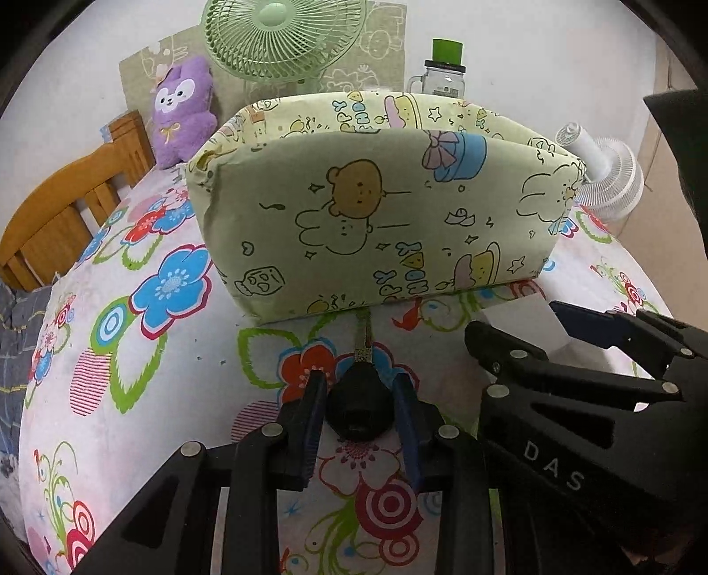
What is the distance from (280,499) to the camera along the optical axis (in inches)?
3.72

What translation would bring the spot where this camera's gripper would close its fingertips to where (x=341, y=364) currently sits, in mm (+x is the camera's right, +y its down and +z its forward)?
(-8, -7, 4)

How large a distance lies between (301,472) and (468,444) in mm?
48

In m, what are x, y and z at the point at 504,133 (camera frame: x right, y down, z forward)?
(0.107, -0.128, 0.146)

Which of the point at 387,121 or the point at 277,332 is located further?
the point at 387,121

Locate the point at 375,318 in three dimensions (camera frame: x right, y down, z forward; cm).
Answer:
(1.0, 0.5, 15.2)

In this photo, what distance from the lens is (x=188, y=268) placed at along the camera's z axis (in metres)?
0.184

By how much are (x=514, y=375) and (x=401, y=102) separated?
8.71 inches

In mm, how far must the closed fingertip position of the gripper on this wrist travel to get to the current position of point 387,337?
29

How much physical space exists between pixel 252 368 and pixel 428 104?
24.5 cm

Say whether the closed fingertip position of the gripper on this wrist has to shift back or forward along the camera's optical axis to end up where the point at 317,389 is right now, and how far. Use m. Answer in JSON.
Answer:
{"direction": "back", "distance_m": 0.026}

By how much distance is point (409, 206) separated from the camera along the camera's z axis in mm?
100

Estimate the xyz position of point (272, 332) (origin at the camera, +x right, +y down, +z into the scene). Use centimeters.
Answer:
(-4.7, 1.3, 14.6)

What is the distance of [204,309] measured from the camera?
6.23 inches

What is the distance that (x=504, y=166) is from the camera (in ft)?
0.294

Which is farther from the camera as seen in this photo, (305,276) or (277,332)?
(277,332)

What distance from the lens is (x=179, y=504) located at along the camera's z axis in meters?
0.042

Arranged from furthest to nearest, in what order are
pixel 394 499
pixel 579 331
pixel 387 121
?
1. pixel 387 121
2. pixel 579 331
3. pixel 394 499

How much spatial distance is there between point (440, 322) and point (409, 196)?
79mm

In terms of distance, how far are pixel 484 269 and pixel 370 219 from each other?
8.0 cm

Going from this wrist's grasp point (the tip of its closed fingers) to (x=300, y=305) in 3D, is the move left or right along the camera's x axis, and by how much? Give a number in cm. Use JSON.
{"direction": "left", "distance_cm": 2.9}

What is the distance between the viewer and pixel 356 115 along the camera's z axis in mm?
184

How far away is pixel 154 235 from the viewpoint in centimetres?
22.1

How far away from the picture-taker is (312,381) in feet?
0.360

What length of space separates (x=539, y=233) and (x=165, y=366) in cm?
23.5

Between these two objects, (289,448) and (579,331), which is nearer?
(289,448)

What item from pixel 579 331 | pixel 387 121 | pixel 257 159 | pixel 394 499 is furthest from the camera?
pixel 387 121
